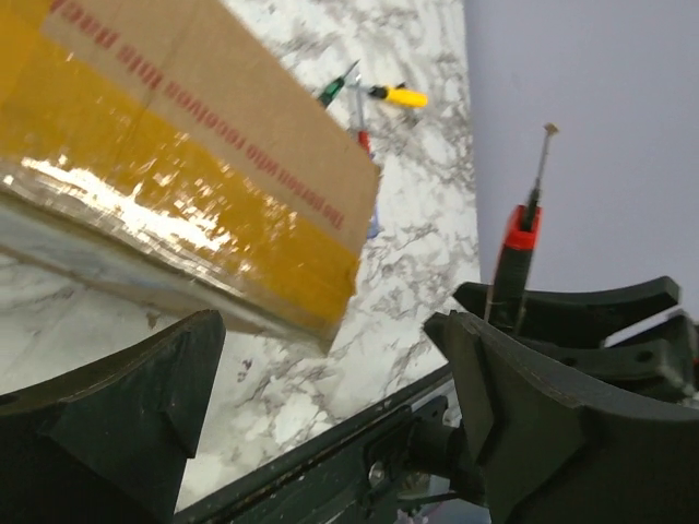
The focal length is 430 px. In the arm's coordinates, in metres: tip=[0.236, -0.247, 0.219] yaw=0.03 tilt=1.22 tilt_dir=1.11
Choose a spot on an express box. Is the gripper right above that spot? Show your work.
Express box: pixel (164, 120)
Where the gripper would land: (94, 316)
Gap right in the picture ≈ -0.034 m, after correcting for the viewing angle (in raw pixels, the point is right of the landing spot)
Gap up in the picture ≈ 0.077 m
Picture right, in the arm's axes = (cos(yaw), sin(yaw)) = (cos(0.03), sin(0.03)) = (1.000, 0.030)
Picture up, in the arm's axes = (-sin(yaw), cos(yaw)) = (-0.030, 1.000)
Move = gap right × picture right + gap up × picture up = -0.034 × (1.000, 0.030) + 0.077 × (-0.030, 1.000) = (-0.036, 0.076) m
Goal = tip + move = (0.236, -0.247) + (-0.036, 0.076) = (0.200, -0.171) m
Distance to move = √((-0.036)² + 0.076²) = 0.084 m
Lined up (within 0.02 m)? 0.084 ≥ 0.02, so no
